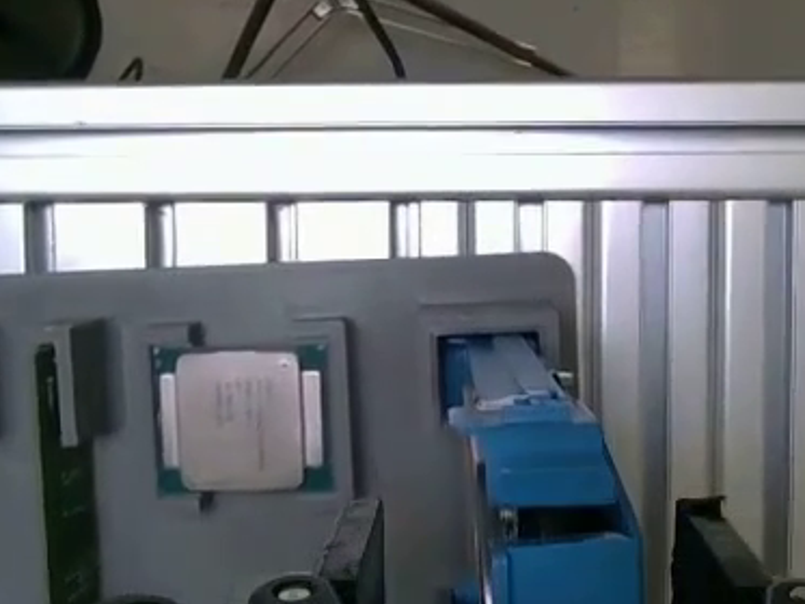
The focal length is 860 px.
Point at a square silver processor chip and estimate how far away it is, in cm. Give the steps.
Pixel: (238, 400)
Edge pixels: (239, 352), (239, 490)
Size in the image = 490 − 352 = 138 px
Real size ≈ 4.2 cm
Distance = focal length × real size ÷ size in the image = 860 × 4.2 ÷ 138 = 26.2 cm
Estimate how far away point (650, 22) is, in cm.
110.8
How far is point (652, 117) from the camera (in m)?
0.277
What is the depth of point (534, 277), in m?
0.270
